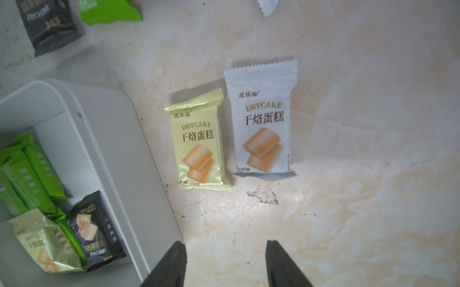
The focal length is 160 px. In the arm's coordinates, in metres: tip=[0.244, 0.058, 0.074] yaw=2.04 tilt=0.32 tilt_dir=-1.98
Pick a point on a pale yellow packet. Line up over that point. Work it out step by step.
Pale yellow packet: pixel (195, 122)
Where the gripper would land: (241, 190)
Error right in the picture ≈ -0.039 m
Error up in the picture ≈ 0.061 m
Picture right, in the arm's axes = (cos(yaw), sin(yaw)) = (cos(2.04), sin(2.04)) = (-0.452, 0.892)
Picture up, in the arm's axes = (-sin(yaw), cos(yaw)) = (-0.892, -0.452)
Move = error right · picture right + error up · picture up = -0.039 · (-0.452, 0.892) + 0.061 · (-0.892, -0.452) = (-0.037, -0.062) m
Target = tip + move = (0.244, 0.058) + (-0.037, -0.062) = (0.207, -0.004) m
Length of the move = √((-0.037)² + (-0.062)²) = 0.072 m
Lined up already (within 0.02 m)? 0.072 ≥ 0.02, so no
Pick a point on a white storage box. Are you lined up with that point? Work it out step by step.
White storage box: pixel (80, 120)
Where the gripper would land: (241, 190)
Error right in the picture ≈ -0.108 m
Error up in the picture ≈ 0.064 m
Picture right, in the arm's axes = (cos(yaw), sin(yaw)) = (cos(2.04), sin(2.04)) = (-0.452, 0.892)
Picture up, in the arm's axes = (-sin(yaw), cos(yaw)) = (-0.892, -0.452)
Move = error right · picture right + error up · picture up = -0.108 · (-0.452, 0.892) + 0.064 · (-0.892, -0.452) = (-0.008, -0.125) m
Target = tip + move = (0.244, 0.058) + (-0.008, -0.125) = (0.236, -0.067) m
Length of the move = √((-0.008)² + (-0.125)²) = 0.125 m
Lined up (within 0.02 m)? 0.125 ≥ 0.02, so no
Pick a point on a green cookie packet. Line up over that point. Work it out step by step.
Green cookie packet: pixel (98, 11)
Where the gripper would land: (241, 190)
Error right in the picture ≈ -0.121 m
Error up in the picture ≈ 0.146 m
Picture right, in the arm's axes = (cos(yaw), sin(yaw)) = (cos(2.04), sin(2.04)) = (-0.452, 0.892)
Picture up, in the arm's axes = (-sin(yaw), cos(yaw)) = (-0.892, -0.452)
Move = error right · picture right + error up · picture up = -0.121 · (-0.452, 0.892) + 0.146 · (-0.892, -0.452) = (-0.076, -0.174) m
Target = tip + move = (0.244, 0.058) + (-0.076, -0.174) = (0.168, -0.116) m
Length of the move = √((-0.076)² + (-0.174)²) = 0.190 m
Lined up already (within 0.02 m)? 0.190 ≥ 0.02, so no
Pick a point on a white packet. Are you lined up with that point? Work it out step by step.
White packet: pixel (261, 86)
Where the gripper would land: (241, 190)
Error right in the picture ≈ 0.014 m
Error up in the picture ≈ 0.088 m
Picture right, in the arm's axes = (cos(yaw), sin(yaw)) = (cos(2.04), sin(2.04)) = (-0.452, 0.892)
Picture up, in the arm's axes = (-sin(yaw), cos(yaw)) = (-0.892, -0.452)
Move = error right · picture right + error up · picture up = 0.014 · (-0.452, 0.892) + 0.088 · (-0.892, -0.452) = (-0.085, -0.027) m
Target = tip + move = (0.244, 0.058) + (-0.085, -0.027) = (0.159, 0.031) m
Length of the move = √((-0.085)² + (-0.027)²) = 0.089 m
Lined up (within 0.02 m)? 0.089 ≥ 0.02, so no
